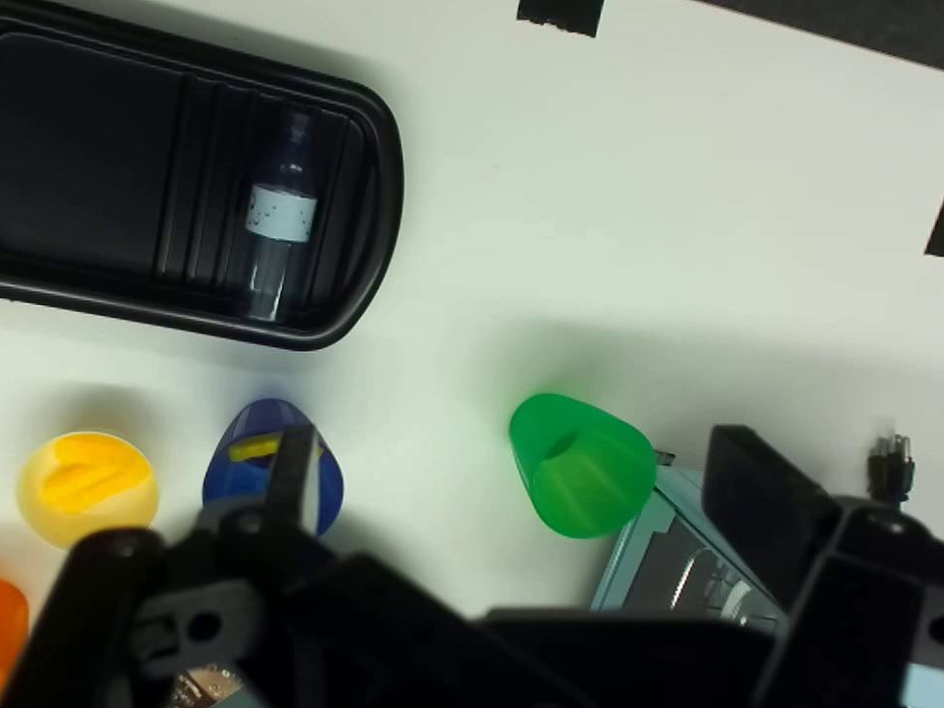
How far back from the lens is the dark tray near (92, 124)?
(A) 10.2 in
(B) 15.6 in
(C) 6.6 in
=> B
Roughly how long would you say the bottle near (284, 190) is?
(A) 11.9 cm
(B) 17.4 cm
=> A
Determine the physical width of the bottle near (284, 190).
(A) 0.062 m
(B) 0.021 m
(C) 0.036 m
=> C
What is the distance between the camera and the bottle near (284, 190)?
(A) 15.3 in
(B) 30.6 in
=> A
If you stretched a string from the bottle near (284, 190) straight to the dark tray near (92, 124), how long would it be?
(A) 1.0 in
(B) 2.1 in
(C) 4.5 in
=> C
